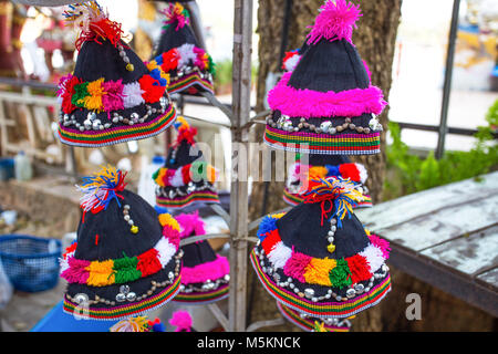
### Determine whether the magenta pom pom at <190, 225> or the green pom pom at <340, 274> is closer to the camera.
The green pom pom

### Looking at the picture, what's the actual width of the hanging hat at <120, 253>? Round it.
18 cm

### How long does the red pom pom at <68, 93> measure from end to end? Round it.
6 cm

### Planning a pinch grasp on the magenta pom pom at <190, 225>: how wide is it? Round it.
7 cm

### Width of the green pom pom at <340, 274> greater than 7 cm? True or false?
False

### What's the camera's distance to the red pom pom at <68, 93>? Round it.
88 cm

